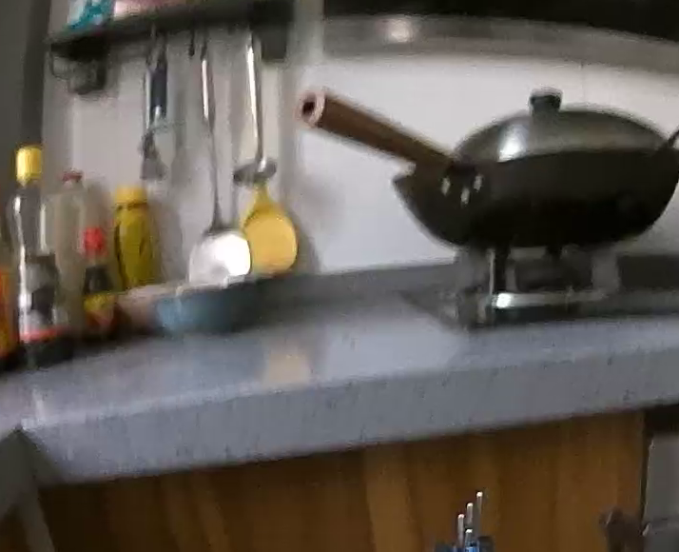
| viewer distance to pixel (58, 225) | 31in. |
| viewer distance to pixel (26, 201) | 25in. |
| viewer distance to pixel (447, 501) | 15in. |
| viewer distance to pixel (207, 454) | 14in. |
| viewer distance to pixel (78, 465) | 14in. |
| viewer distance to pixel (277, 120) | 37in. |
